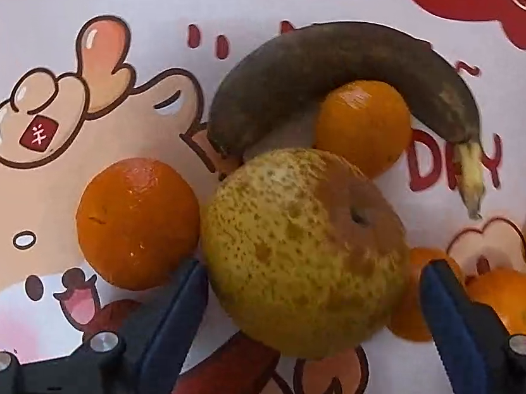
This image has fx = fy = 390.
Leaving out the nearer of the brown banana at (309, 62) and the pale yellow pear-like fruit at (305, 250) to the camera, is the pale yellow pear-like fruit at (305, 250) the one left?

no

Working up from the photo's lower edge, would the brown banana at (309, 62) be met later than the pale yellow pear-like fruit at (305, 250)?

yes

